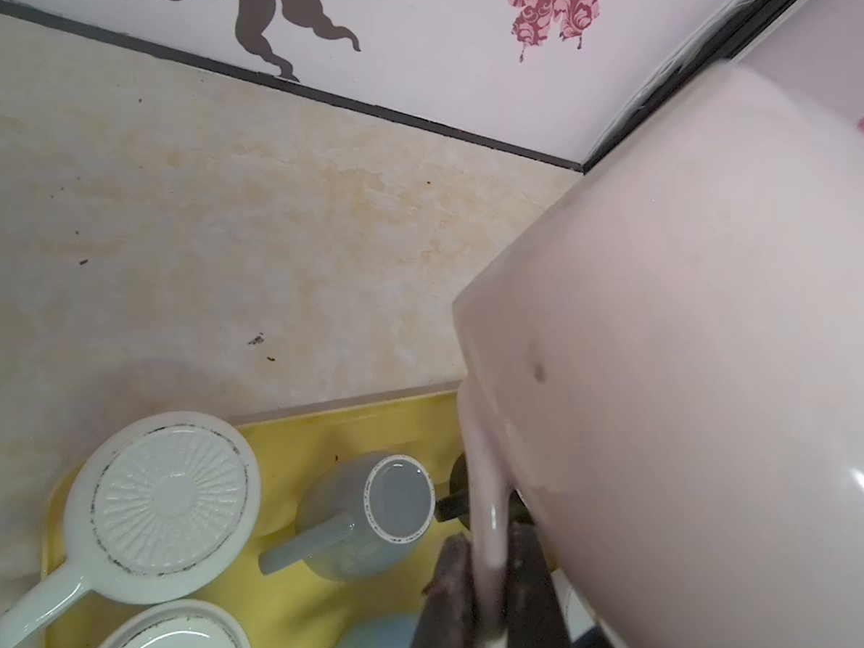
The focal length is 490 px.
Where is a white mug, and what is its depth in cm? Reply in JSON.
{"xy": [366, 510], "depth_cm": 30.7}
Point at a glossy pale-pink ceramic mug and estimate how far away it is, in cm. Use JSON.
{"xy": [830, 452], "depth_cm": 5.0}
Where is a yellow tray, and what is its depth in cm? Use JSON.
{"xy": [294, 609], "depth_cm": 34.9}
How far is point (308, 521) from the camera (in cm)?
35.3
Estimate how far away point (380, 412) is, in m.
0.45
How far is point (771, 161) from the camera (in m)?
0.06
